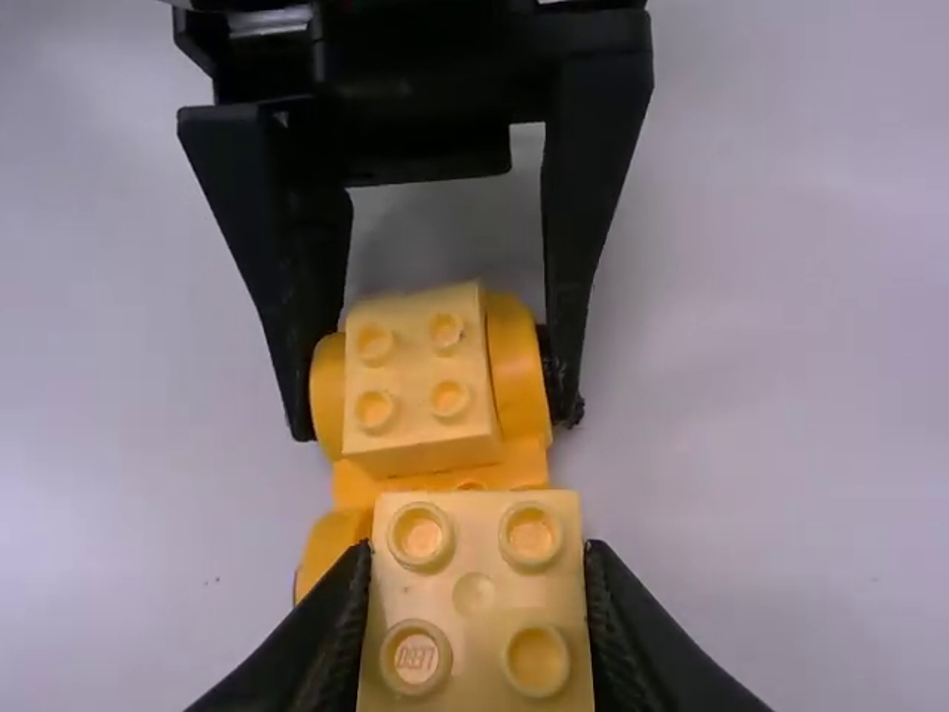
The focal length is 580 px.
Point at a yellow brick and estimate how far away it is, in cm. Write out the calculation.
Position in the image: (476, 626)
Opposite edges: (369, 600), (584, 600)
Size in the image = 584 − 369 = 215 px
Actual size ≈ 3.1 cm
Distance from the camera = focal length × actual size ÷ size in the image = 580 × 3.1 ÷ 215 = 8.4 cm
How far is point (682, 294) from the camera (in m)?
0.172
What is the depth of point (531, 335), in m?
0.135
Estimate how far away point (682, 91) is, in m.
0.212
